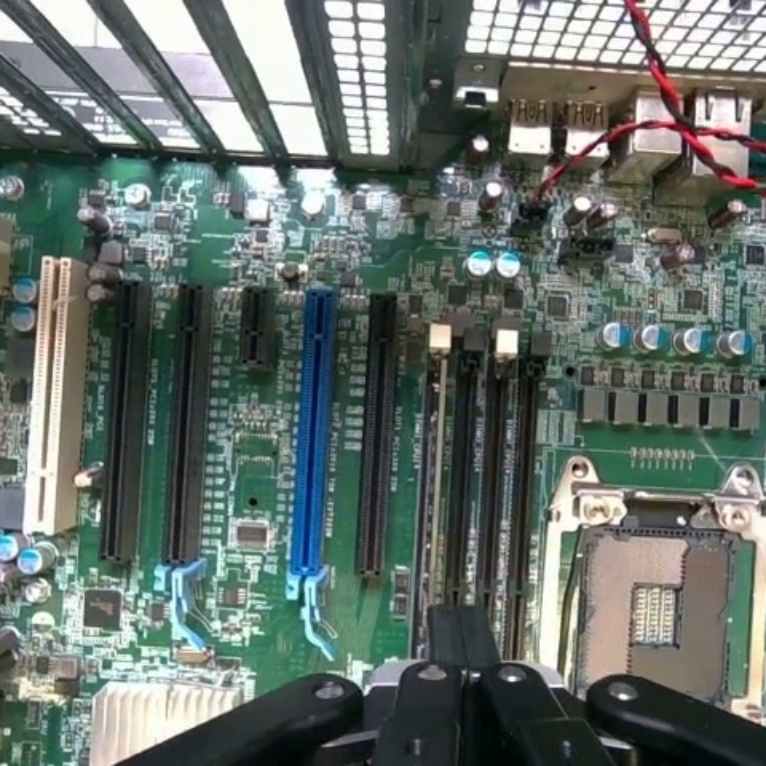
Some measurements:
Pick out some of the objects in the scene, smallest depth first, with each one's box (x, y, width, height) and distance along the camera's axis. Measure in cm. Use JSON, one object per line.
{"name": "white PCI slot", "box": [22, 257, 67, 278], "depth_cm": 19.4}
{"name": "cylindrical capacitor", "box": [16, 541, 43, 35], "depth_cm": 19.9}
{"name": "blue PCIe slot", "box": [286, 289, 51, 370], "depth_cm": 19.9}
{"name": "cylindrical capacitor", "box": [77, 206, 35, 32], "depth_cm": 19.9}
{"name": "cylindrical capacitor", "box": [659, 243, 37, 27], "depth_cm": 20.1}
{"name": "cylindrical capacitor", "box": [562, 195, 32, 33], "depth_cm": 20.1}
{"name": "black RAM slot", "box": [101, 281, 51, 282], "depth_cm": 20.1}
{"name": "cylindrical capacitor", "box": [707, 199, 40, 31], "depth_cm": 20.3}
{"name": "cylindrical capacitor", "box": [464, 251, 29, 28], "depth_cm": 20.3}
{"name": "black expansion slot", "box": [163, 286, 51, 277], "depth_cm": 20.4}
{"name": "cylindrical capacitor", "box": [595, 321, 34, 30], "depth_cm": 20.4}
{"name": "cylindrical capacitor", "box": [717, 330, 36, 29], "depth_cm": 20.4}
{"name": "cylindrical capacitor", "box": [672, 327, 35, 29], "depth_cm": 20.5}
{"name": "black RAM slot", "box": [356, 294, 43, 284], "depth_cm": 20.5}

